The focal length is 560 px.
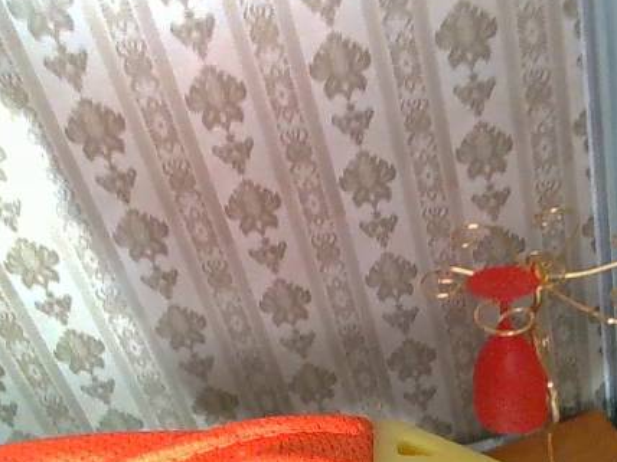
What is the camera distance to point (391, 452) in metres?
0.078

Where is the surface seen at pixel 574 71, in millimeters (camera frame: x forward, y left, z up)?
(608, -299, 181)

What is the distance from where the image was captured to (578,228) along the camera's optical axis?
68.1 cm

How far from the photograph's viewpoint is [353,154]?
656 mm

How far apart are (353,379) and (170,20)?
0.505 meters

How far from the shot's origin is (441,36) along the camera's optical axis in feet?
1.968

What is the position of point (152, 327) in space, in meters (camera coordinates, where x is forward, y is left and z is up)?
(0.751, 0.202, -0.126)

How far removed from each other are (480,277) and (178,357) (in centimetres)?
41.9

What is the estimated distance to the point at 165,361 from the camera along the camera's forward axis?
2.533ft

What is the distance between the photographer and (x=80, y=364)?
776 millimetres

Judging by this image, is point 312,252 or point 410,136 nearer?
point 410,136

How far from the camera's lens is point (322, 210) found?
68.4 cm

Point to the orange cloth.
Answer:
(127, 461)

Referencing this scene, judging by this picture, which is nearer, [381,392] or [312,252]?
[312,252]

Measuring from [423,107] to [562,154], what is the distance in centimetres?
18.1

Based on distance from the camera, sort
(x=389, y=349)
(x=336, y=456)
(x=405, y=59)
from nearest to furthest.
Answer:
(x=336, y=456) < (x=405, y=59) < (x=389, y=349)

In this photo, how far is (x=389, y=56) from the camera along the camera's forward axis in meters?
0.610

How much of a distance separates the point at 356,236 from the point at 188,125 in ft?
0.774
